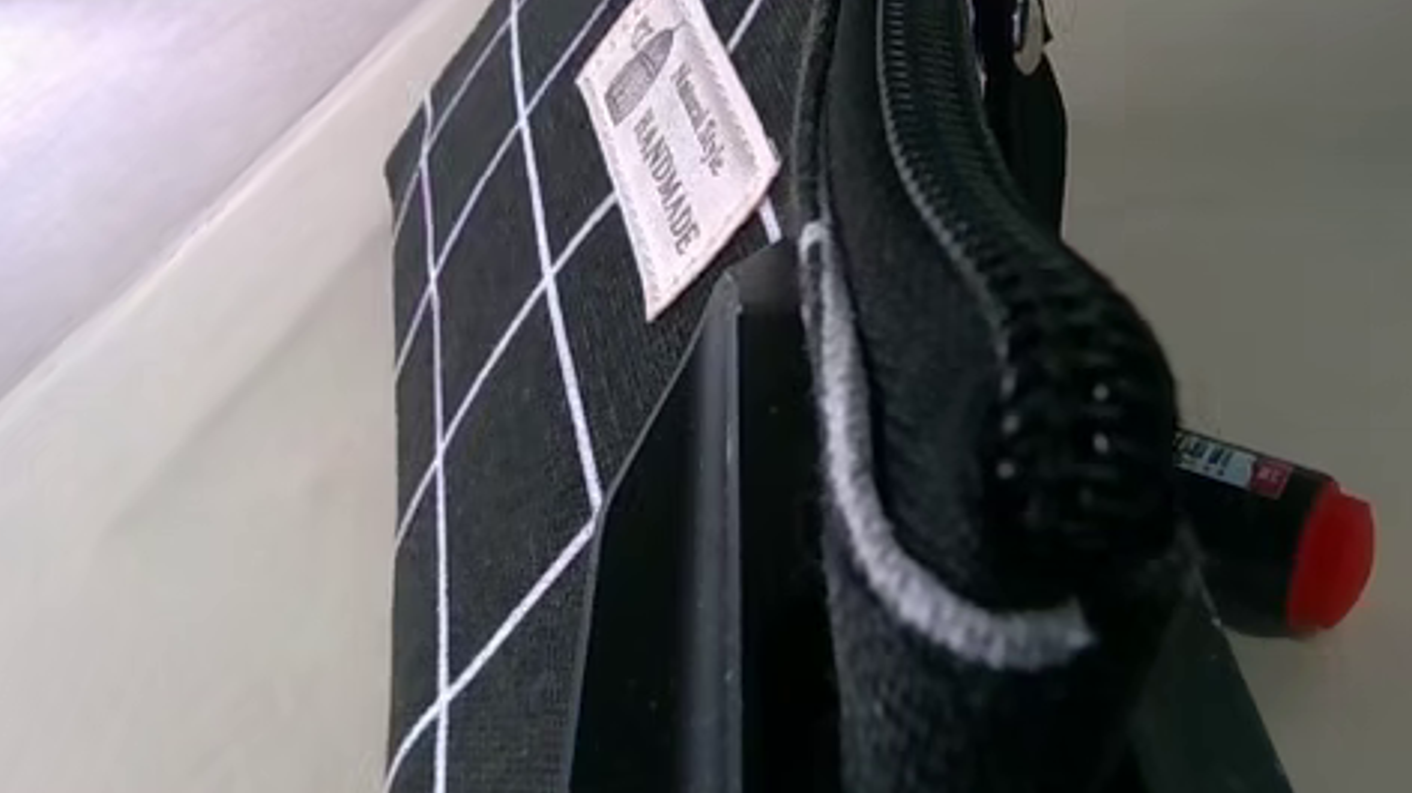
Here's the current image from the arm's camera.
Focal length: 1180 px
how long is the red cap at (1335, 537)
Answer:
~15 mm.
